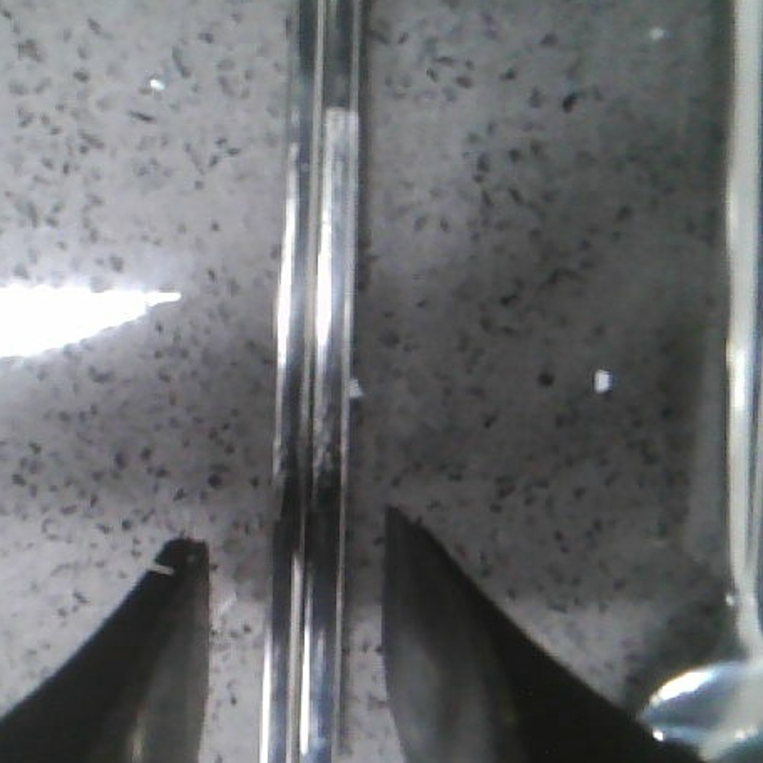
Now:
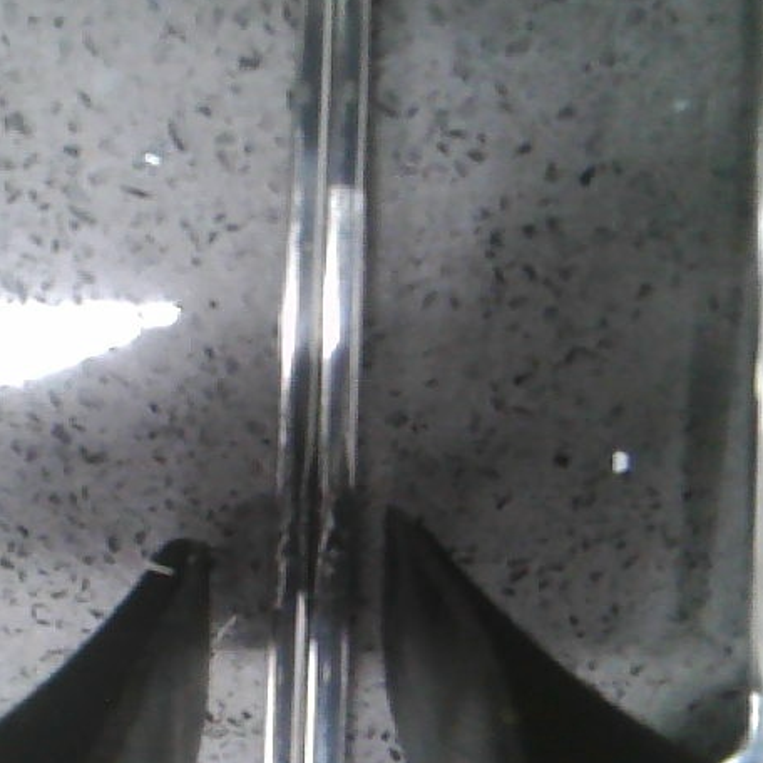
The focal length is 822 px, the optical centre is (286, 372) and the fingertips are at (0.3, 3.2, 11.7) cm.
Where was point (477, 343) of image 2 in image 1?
[465, 265]
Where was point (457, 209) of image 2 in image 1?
[446, 134]
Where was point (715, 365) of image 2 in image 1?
[691, 286]
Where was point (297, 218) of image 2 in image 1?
[294, 138]
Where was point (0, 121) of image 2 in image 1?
[14, 47]
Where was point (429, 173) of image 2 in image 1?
[419, 98]
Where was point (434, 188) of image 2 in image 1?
[424, 113]
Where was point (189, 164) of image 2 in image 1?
[192, 89]
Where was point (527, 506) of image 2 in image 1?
[514, 424]
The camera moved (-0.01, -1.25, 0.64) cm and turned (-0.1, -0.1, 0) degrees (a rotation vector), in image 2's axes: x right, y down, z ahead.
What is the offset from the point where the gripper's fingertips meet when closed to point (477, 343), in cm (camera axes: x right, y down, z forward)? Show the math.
Match in image 1: (465, 265)
Lens distortion: small
Without the rotation = (465, 265) rotated by (0.1, 0.1, 0) degrees = (467, 263)
Parallax in y = 263 − 343 = -80 px
Pixels from centre = 263 − 372 = -109 px
Depth = (focal length × move down − pixels from centre × move ahead) ÷ parallax = (822 × (-1.25) − (-109) × 0.64) ÷ (-80) = (-1027.5 − (-69.76)) ÷ (-80) = -957.74 ÷ (-80) = 12.0 cm
Right of the camera = (x − centre x) × depth ÷ focal length = (477 − 286) × 12.0 ÷ 822 = 2.8 cm
Down from the camera = (y − centre y) × depth ÷ focal length = (343 − 372) × 12.0 ÷ 822 = -0.4 cm
From the fingertips = (right, down, depth) − fingertips = (2.8, -0.4, 12.0) − (0.3, 3.2, 11.7) = (2.5, -3.6, 0.3) cm
Is that point where the fingertips would close? no
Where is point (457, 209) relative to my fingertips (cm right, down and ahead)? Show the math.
Match in image 1: (446, 134)
Lens distortion: small
Without the rotation = (446, 134) rotated by (0.1, 0.1, 0) degrees = (448, 132)
Parallax in y = 132 − 209 = -77 px
Pixels from centre = 132 − 372 = -240 px
Depth = (focal length × move down − pixels from centre × move ahead) ÷ parallax = (822 × (-1.25) − (-240) × 0.64) ÷ (-77) = (-1027.5 − (-153.6)) ÷ (-77) = -873.9 ÷ (-77) = 11.3 cm
Right of the camera = (x − centre x) × depth ÷ focal length = (457 − 286) × 11.3 ÷ 822 = 2.4 cm
Down from the camera = (y − centre y) × depth ÷ focal length = (209 − 372) × 11.3 ÷ 822 = -2.2 cm
From the fingertips = (right, down, depth) − fingertips = (2.4, -2.2, 11.3) − (0.3, 3.2, 11.7) = (2.1, -5.4, -0.4) cm
Is that point where the fingertips would close? no
